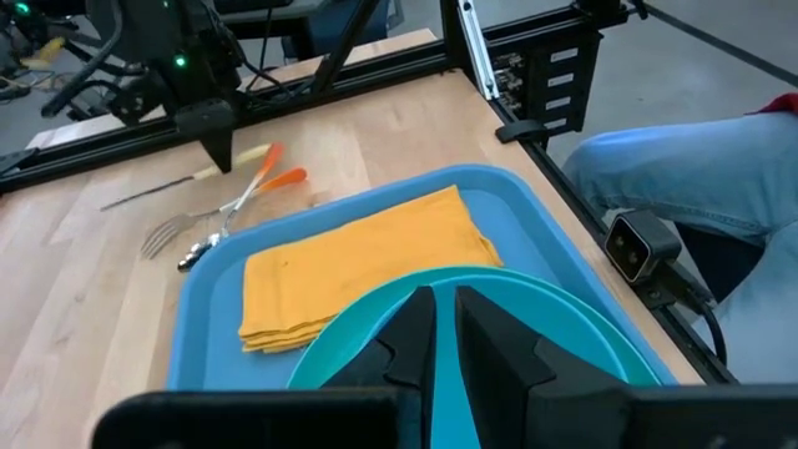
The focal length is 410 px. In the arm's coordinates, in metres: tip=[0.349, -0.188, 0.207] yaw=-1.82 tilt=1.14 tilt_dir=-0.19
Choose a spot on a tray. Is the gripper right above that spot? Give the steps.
Tray: pixel (208, 363)
Where the gripper would land: below the image
Error right in the image ≈ -0.205 m
Error up in the image ≈ 0.099 m
Image right, in the arm's axes = (cos(yaw), sin(yaw)) = (cos(-1.82), sin(-1.82)) = (-0.247, -0.969)
Image up, in the arm's axes = (-sin(yaw), cos(yaw)) = (0.969, -0.247)
Move = error right × image right + error up × image up = -0.205 × (-0.247, -0.969) + 0.099 × (0.969, -0.247) = (0.147, 0.174) m
New position = tip + move = (0.349, -0.188) + (0.147, 0.174) = (0.496, -0.014) m
Distance to move = √(0.147² + 0.174²) = 0.228 m
Lined up (within 0.02 m)? 0.228 ≥ 0.02, so no
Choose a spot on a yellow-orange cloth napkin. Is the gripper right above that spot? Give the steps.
Yellow-orange cloth napkin: pixel (312, 273)
Where the gripper would land: below the image
Error right in the image ≈ -0.122 m
Error up in the image ≈ 0.179 m
Image right, in the arm's axes = (cos(yaw), sin(yaw)) = (cos(-1.82), sin(-1.82)) = (-0.247, -0.969)
Image up, in the arm's axes = (-sin(yaw), cos(yaw)) = (0.969, -0.247)
Move = error right × image right + error up × image up = -0.122 × (-0.247, -0.969) + 0.179 × (0.969, -0.247) = (0.204, 0.074) m
New position = tip + move = (0.349, -0.188) + (0.204, 0.074) = (0.553, -0.114) m
Distance to move = √(0.204² + 0.074²) = 0.217 m
Lined up (within 0.02 m)? 0.217 ≥ 0.02, so no
